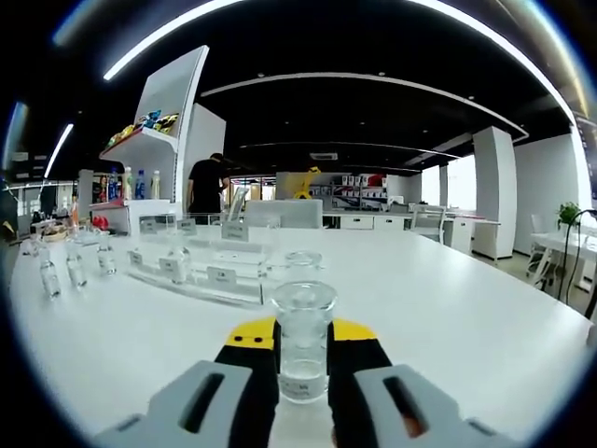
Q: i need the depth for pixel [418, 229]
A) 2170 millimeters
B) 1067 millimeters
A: A
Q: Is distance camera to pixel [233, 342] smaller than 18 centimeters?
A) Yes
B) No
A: A
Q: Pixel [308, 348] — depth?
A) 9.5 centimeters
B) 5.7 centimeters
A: A
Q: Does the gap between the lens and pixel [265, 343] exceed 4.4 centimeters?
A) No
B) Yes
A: B
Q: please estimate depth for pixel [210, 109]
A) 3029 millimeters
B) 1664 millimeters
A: A
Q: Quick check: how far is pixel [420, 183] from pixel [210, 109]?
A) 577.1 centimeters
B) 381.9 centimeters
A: A
